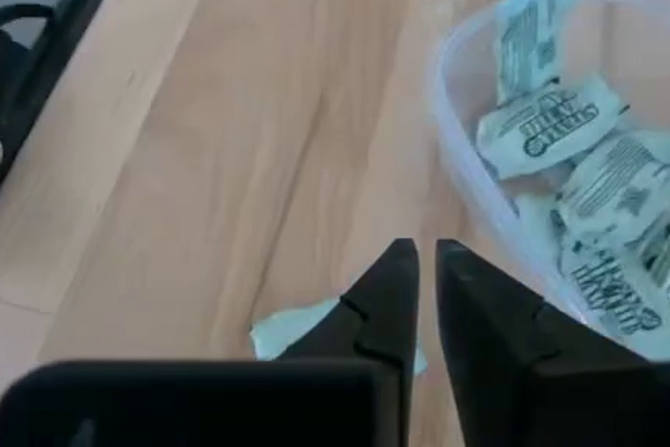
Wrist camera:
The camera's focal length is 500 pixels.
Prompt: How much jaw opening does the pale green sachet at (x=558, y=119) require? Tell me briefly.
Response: Roughly 1.1 inches.

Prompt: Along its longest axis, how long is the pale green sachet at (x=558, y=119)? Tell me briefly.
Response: Somewhere around 2.2 inches.

